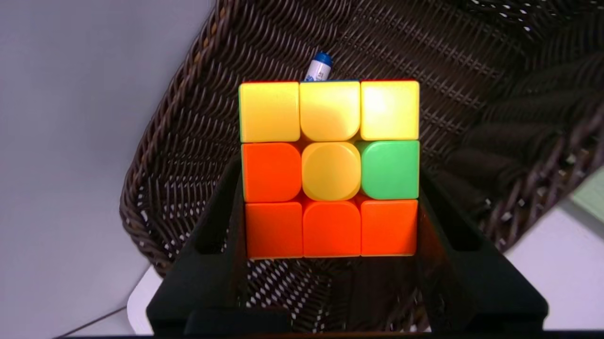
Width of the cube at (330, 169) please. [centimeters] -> 2 cm
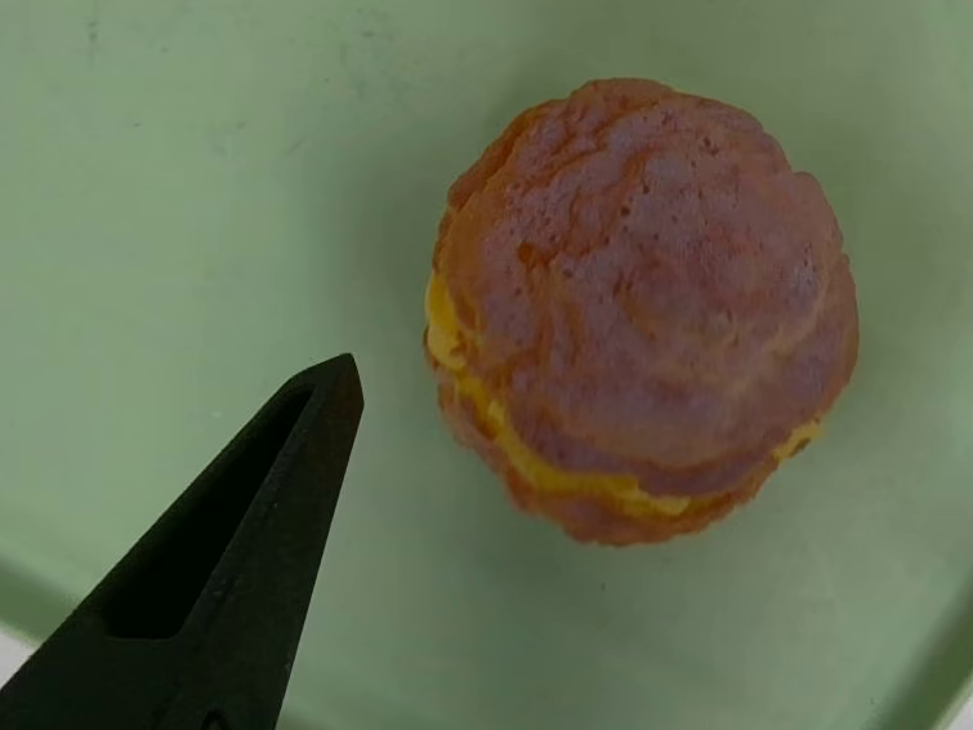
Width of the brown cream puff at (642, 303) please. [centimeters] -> 7 cm
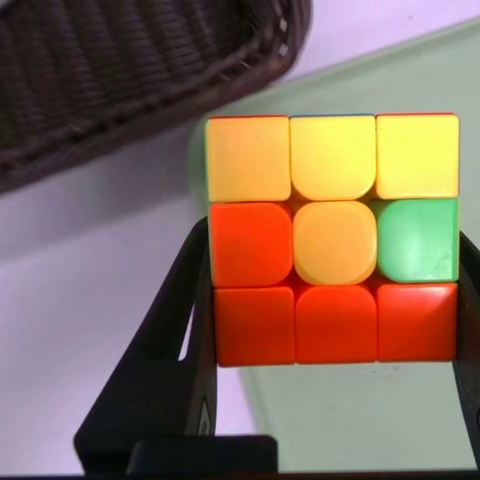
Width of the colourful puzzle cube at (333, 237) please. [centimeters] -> 6 cm
